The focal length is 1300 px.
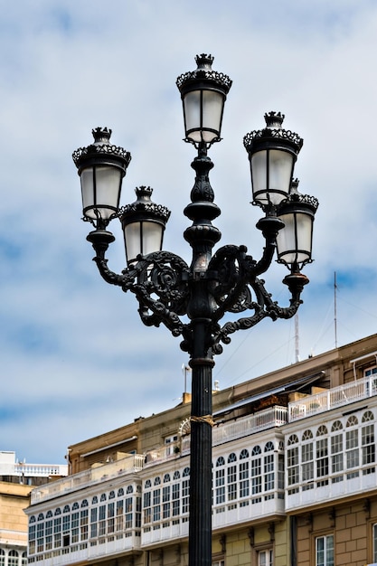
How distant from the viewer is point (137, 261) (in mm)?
12516

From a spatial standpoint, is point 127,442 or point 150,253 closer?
point 150,253

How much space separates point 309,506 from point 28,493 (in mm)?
29995

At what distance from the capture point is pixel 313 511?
40.4 metres

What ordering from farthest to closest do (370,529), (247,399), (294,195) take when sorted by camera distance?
1. (247,399)
2. (370,529)
3. (294,195)

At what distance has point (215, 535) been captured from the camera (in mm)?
44469

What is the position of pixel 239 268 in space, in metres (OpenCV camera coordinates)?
(0.46, -0.13, 11.80)

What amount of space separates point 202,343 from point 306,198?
2.44 metres

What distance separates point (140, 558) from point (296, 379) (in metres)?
9.22

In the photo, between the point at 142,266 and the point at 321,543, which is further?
the point at 321,543

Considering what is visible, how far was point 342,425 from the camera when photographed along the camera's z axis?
3991 centimetres

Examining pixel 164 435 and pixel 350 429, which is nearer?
pixel 350 429

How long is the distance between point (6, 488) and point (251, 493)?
89.7 ft

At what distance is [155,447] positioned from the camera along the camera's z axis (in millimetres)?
52250

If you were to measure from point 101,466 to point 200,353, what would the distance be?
41148mm

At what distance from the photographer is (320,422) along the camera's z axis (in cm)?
4084

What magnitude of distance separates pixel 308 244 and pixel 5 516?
5567cm

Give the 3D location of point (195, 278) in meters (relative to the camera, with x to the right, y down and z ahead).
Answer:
(0.07, -0.04, 12.01)

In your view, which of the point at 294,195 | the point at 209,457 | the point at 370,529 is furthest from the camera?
the point at 370,529

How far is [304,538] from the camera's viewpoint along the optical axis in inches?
1601

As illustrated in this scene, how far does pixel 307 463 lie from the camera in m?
41.2

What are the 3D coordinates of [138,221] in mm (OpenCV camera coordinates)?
(-509, -625, 13273)

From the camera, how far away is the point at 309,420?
41.3 m
